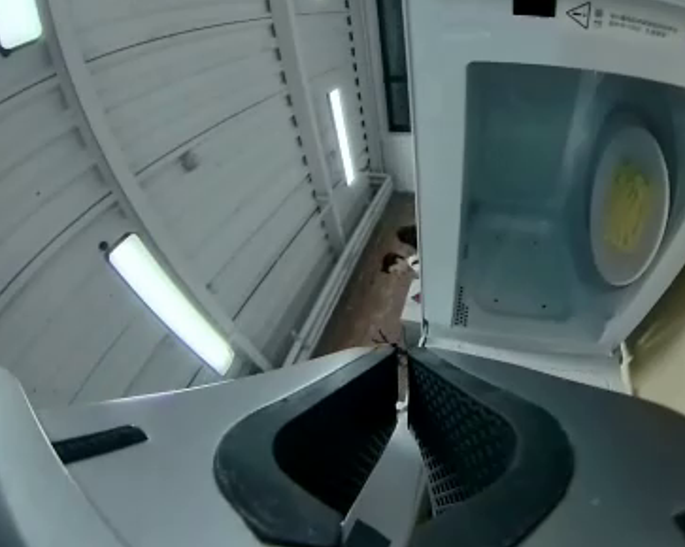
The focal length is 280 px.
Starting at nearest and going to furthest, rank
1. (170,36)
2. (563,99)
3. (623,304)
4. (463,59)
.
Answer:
(463,59) → (623,304) → (563,99) → (170,36)

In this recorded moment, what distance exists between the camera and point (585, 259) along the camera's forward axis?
0.944 feet

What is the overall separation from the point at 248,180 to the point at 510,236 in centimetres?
234.8

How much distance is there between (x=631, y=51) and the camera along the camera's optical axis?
0.065m

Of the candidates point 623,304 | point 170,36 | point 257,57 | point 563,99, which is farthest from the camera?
point 257,57

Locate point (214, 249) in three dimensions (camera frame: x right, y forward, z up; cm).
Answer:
(-100.5, 221.8, 15.5)

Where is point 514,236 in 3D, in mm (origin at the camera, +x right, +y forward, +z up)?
(271, 397, 49)

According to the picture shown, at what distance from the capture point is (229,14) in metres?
1.596

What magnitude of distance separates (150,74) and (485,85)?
1982 mm

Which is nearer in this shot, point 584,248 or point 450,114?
point 450,114

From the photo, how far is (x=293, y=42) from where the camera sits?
2066 millimetres

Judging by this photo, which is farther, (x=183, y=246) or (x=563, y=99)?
(x=183, y=246)

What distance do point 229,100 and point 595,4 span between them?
244.6 centimetres

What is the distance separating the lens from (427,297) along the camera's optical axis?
0.278 meters

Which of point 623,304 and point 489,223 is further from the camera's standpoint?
point 489,223

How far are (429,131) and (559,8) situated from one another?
9.7 cm

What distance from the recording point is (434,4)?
0.090 metres

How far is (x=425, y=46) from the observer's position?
10.9cm

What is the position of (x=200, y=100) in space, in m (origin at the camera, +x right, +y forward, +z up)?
(-1.061, 1.733, 1.148)

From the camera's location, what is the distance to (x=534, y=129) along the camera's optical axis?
12.17 inches

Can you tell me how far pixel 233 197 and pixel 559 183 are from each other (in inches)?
91.33

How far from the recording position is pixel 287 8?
6.038 ft

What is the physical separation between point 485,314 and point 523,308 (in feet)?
0.180
